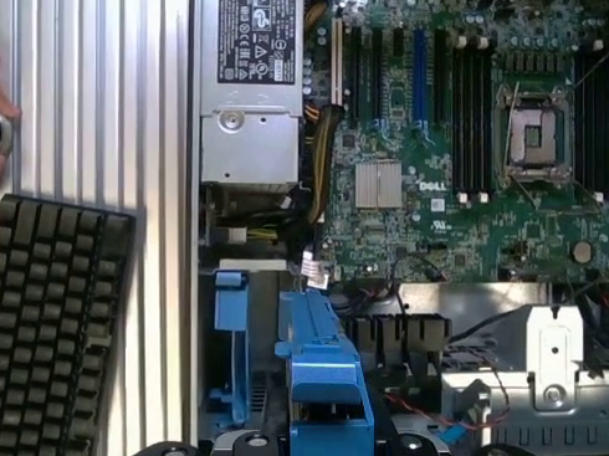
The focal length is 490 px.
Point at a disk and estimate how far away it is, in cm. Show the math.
Position in the image: (322, 377)
Endpoints: (289, 404), (368, 395)
Size in the image = √((368 - 289)² + (404 - 395)²) = 80 px
Real size ≈ 1.8 cm
Distance = focal length · real size / size in the image = 490 · 1.8 / 80 = 11.0 cm
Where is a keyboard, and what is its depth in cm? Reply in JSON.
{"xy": [42, 346], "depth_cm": 44.1}
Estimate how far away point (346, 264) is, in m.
0.47
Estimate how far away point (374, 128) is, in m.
0.47
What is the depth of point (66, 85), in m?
0.47
